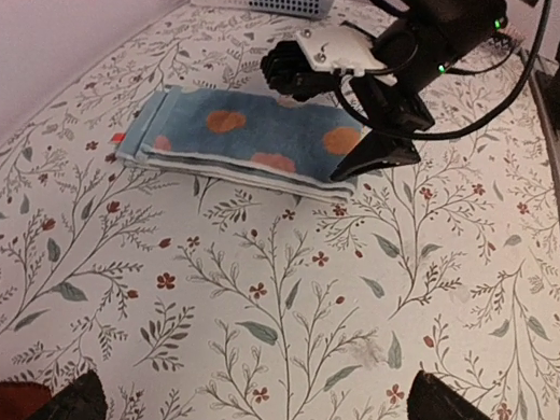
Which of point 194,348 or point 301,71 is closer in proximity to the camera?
point 301,71

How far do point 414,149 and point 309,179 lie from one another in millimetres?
108

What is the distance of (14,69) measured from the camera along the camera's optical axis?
38.7 centimetres

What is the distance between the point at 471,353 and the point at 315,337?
0.454ft

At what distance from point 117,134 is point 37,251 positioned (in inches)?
6.87

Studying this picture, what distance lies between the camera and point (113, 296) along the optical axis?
0.939 ft

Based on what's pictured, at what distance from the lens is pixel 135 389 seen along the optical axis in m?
0.24

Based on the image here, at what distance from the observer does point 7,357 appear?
0.786 feet

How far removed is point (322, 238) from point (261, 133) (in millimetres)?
139

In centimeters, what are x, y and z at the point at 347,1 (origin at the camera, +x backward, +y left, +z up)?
(-70.0, -15.1, 44.9)

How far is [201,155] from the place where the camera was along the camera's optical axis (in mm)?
369

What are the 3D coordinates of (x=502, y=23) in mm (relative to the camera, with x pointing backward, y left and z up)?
(-214, -166, 137)

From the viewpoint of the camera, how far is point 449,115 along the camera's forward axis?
465mm

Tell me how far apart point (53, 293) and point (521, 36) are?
87.5cm

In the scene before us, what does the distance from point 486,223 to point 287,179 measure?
22.0 cm

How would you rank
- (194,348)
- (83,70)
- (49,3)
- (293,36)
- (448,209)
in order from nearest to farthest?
(194,348), (448,209), (49,3), (83,70), (293,36)

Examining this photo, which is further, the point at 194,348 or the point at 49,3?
the point at 49,3

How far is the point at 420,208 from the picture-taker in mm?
362

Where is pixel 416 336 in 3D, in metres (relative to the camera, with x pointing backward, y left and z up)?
(-0.280, -0.114, -0.104)

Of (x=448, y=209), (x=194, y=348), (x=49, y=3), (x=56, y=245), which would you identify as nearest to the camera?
(x=194, y=348)

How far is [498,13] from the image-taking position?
8.23 inches

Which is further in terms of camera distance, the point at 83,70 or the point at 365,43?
the point at 83,70

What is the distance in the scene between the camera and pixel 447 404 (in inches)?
2.92
